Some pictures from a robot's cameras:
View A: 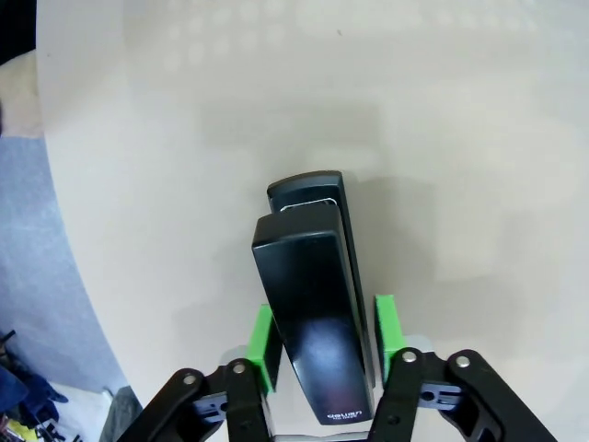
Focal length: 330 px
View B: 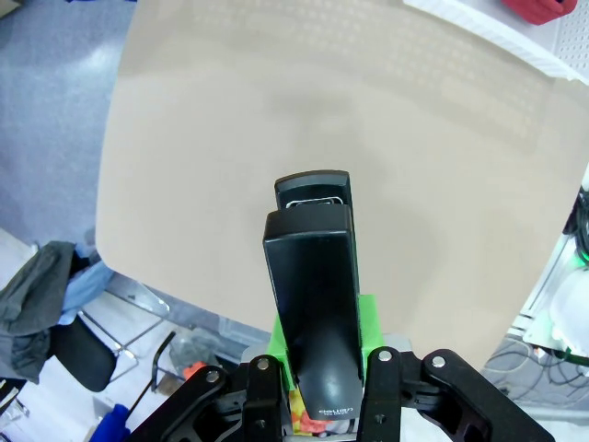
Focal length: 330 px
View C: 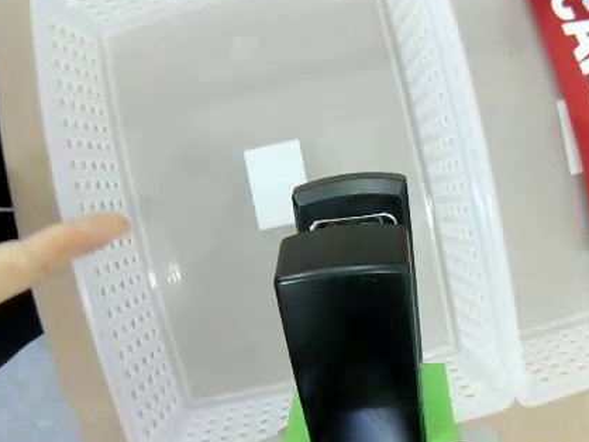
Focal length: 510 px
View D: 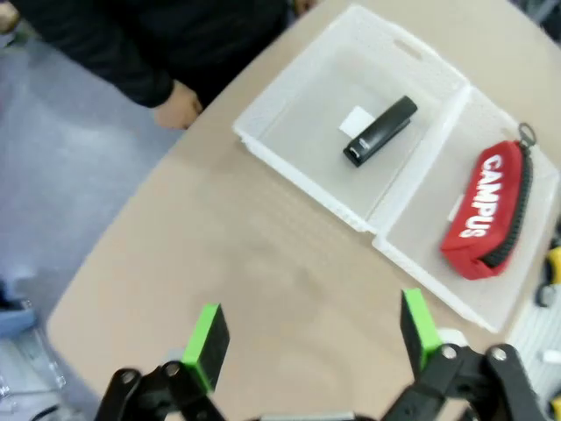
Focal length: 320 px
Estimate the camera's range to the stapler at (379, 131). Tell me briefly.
Maybe 401 millimetres.
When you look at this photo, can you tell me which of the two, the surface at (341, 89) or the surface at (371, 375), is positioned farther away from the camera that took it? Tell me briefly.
The surface at (341, 89) is more distant.
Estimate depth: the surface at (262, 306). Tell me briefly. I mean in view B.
422 millimetres or so.
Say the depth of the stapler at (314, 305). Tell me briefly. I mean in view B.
Roughly 106 millimetres.
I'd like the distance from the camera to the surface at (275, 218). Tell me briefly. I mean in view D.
The surface at (275, 218) sits about 423 millimetres away.
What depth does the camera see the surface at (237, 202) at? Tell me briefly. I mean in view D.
Approximately 425 millimetres.
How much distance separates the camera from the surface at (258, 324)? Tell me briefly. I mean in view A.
Roughly 125 millimetres.
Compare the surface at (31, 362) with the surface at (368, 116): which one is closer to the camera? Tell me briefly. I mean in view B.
The surface at (368, 116), by the look of it.
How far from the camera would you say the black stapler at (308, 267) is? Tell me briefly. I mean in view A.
Close to 99 millimetres.
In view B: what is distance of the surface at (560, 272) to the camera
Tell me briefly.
Estimated at 484 millimetres.
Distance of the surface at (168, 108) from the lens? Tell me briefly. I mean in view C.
The camera is 319 millimetres from the surface at (168, 108).
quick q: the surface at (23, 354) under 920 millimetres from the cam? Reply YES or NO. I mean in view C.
NO.
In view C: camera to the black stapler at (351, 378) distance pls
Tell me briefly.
Roughly 102 millimetres from the viewpoint.
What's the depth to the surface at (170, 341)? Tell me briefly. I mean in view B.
Estimated at 1561 millimetres.
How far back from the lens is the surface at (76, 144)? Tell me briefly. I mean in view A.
I'd say 149 millimetres.
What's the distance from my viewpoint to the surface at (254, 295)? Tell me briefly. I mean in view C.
323 millimetres.
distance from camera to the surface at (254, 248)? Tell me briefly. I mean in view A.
Approximately 97 millimetres.
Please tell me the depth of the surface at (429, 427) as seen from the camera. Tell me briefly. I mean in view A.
Its depth is about 186 millimetres.
